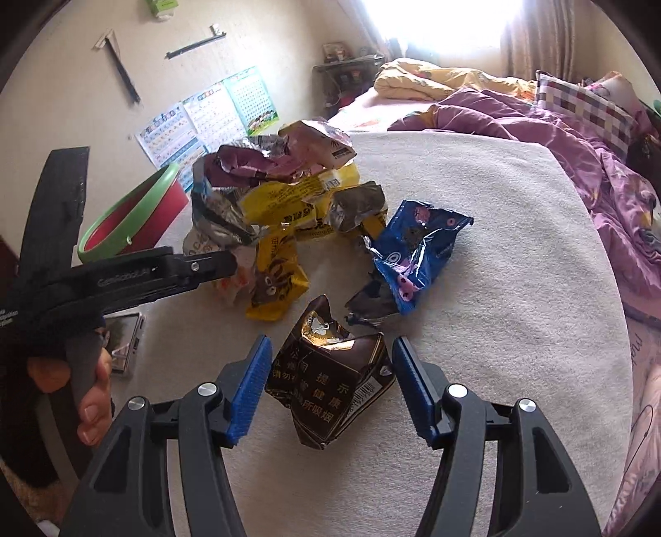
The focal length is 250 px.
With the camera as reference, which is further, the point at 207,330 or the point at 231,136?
the point at 231,136

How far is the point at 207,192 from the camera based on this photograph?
0.190 metres

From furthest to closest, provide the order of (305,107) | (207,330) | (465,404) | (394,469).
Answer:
(305,107)
(207,330)
(394,469)
(465,404)

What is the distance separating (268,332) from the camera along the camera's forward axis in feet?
0.580

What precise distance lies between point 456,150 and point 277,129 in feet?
7.045

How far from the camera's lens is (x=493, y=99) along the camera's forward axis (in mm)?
748

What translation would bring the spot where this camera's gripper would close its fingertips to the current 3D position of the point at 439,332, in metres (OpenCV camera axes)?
(0.067, -0.003, 0.017)

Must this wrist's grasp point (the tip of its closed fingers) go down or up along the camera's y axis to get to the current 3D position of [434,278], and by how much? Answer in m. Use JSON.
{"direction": "up", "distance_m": 0.037}

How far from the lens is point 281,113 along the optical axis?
190.7cm

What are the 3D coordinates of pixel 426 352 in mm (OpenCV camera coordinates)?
(57, 44, 141)

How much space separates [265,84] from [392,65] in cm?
105.3

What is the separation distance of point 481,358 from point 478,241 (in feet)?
0.313

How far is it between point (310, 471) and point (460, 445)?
0.102m

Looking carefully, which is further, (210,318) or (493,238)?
(210,318)

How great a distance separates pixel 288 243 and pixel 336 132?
0.100 meters

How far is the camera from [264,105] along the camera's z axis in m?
1.725

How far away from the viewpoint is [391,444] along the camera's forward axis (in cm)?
11.4

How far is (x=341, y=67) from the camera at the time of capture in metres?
2.074

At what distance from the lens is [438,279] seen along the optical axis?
0.168m

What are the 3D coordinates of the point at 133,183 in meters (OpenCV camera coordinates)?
(-1.180, -0.573, 1.098)

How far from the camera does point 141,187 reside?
0.403m

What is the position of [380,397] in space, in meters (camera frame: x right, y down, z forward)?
(0.028, 0.068, 0.132)

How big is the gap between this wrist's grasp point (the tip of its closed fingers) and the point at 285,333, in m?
0.055

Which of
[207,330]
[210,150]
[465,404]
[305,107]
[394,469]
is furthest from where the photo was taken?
[305,107]

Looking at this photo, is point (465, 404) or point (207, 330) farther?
point (207, 330)

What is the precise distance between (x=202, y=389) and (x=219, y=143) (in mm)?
1946

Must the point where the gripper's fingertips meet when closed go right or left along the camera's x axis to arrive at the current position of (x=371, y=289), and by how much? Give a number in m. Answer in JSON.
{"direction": "right", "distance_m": 0.023}
